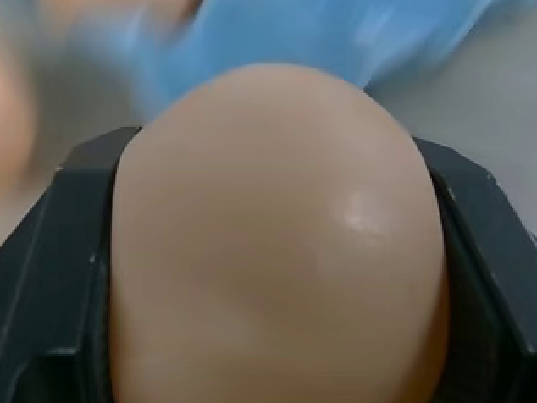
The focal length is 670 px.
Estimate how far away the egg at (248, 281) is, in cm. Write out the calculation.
True span ≈ 3.3 cm
Endpoints: (112, 281), (446, 281)
Span in pixels = 446 - 112 = 334 px
Distance = focal length * true span / span in pixels = 670 * 3.3 / 334 = 6.6 cm
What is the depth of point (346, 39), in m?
0.172
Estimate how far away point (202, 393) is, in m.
0.062
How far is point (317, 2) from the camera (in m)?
0.178
